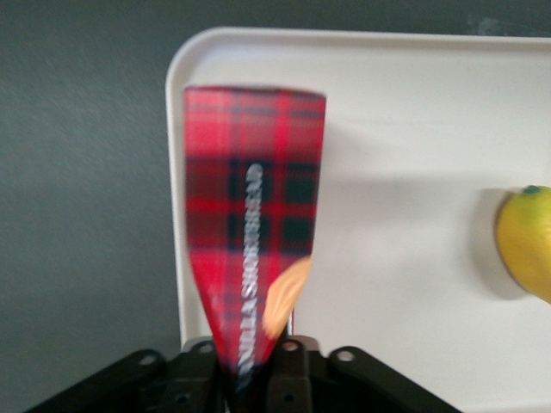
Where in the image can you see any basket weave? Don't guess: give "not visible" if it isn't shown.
not visible
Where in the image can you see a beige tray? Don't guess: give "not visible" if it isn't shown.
<413, 113>
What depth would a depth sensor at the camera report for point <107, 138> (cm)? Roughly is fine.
19 cm
